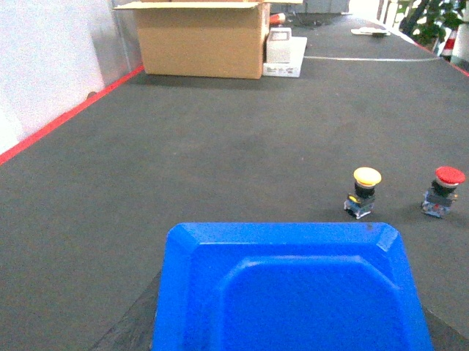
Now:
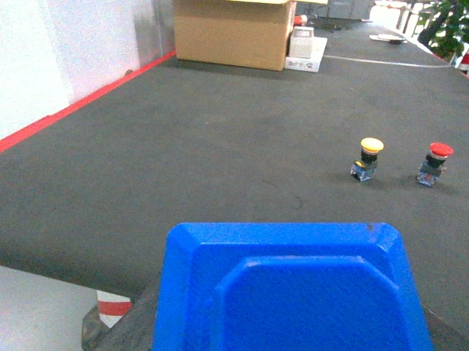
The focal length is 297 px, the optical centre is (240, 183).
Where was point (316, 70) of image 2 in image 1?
[297, 75]
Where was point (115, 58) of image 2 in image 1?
[72, 82]
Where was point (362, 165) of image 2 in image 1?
[357, 201]
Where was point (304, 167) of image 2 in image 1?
[289, 204]
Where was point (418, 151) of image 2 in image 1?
[419, 170]
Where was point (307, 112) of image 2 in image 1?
[290, 129]
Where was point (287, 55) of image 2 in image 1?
[265, 61]
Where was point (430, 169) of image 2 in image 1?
[438, 198]
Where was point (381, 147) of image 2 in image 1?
[378, 180]
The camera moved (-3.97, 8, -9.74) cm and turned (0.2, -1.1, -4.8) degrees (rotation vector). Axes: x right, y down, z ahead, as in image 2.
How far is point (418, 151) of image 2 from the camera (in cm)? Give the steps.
Match in image 1: (419, 170)
Lens distortion: small
With the camera's turn undone = (419, 170) rotated by (-0.2, 1.1, 4.8) degrees = (427, 186)
Shift in y = 186 - 151 = 35 px
Pixels from centre = 186 - 183 = 3 px
Depth = (focal length * move down - pixels from centre * move ahead) / shift = (297 * 8 - 3 * (-9.74)) / 35 = (2376 - (-29.22)) / 35 = 2405.22 / 35 = 68.7 cm
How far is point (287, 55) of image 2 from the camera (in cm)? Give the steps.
Match in image 1: (265, 61)
Lens distortion: small
With the camera's turn undone = (265, 61) rotated by (-0.2, 1.1, 4.8) degrees = (281, 65)
Shift in y = 65 - 55 = 10 px
Pixels from centre = 65 - 183 = -118 px
Depth = (focal length * move down - pixels from centre * move ahead) / shift = (297 * 8 - (-118) * (-9.74)) / 10 = (2376 - 1149.32) / 10 = 1226.68 / 10 = 122.7 cm
